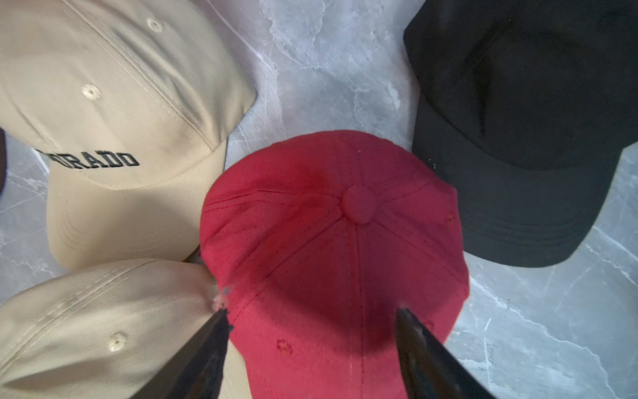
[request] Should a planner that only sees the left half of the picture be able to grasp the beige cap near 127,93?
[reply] Yes
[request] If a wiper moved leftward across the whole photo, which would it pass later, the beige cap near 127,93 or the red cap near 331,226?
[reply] The beige cap
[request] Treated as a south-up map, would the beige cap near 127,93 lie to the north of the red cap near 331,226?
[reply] No
